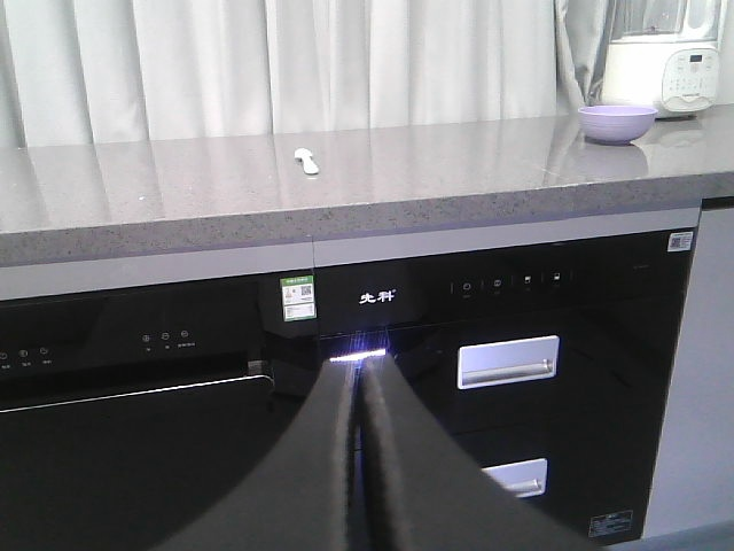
estimated 3D distance, the surface at (145, 145) to the surface at (161, 393) ... 0.646 m
estimated 3D distance, the surface at (137, 137) to the surface at (705, 448) ... 1.292 m
estimated 3D distance, the surface at (78, 447) to the surface at (118, 54) ... 0.812 m
sensor-to-surface at (78, 447) distance ... 0.794 m
the surface at (145, 145) or the surface at (705, 448) in front ... the surface at (705, 448)
the surface at (118, 54) camera distance ... 1.214 m
the surface at (92, 300) camera depth ... 0.736 m
